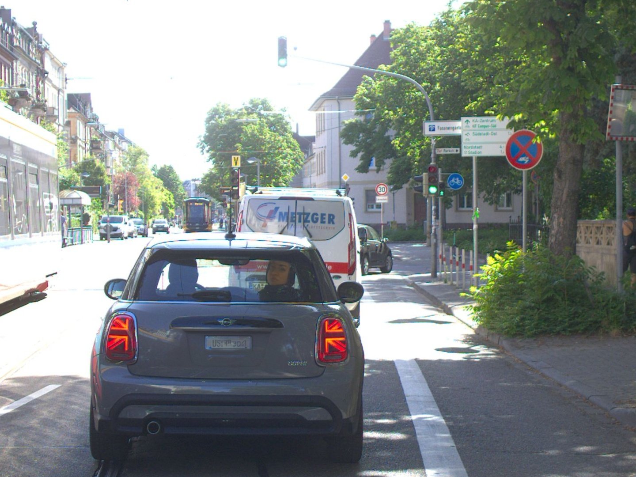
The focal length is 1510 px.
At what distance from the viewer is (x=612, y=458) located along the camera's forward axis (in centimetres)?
1044

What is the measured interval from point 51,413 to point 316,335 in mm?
3653

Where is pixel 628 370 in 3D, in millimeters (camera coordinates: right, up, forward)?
(3278, -1391, 16068)

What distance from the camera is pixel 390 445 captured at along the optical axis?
34.5 feet

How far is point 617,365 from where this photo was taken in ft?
54.6

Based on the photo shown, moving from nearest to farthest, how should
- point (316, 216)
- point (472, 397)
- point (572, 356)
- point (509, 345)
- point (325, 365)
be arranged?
point (325, 365), point (472, 397), point (572, 356), point (509, 345), point (316, 216)

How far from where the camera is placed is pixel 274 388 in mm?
8868

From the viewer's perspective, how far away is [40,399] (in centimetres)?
1284

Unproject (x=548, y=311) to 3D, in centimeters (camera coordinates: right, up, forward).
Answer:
(306, -97, 2018)

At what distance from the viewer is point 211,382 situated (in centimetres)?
890

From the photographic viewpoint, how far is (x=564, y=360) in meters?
17.7

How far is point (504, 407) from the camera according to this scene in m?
13.1

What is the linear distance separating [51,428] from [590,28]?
1154 cm

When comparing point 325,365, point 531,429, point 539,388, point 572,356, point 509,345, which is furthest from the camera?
point 509,345

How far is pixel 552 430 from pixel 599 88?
10055 millimetres

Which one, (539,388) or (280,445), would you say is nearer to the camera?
(280,445)

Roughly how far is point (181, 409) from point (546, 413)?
489cm

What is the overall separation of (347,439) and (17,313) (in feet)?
53.7

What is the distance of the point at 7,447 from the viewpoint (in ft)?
33.2

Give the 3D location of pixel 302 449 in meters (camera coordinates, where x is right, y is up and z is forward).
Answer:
(-0.10, -1.34, 9.71)

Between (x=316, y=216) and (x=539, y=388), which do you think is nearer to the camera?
(x=539, y=388)

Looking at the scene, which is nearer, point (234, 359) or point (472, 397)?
point (234, 359)

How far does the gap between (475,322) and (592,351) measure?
673cm
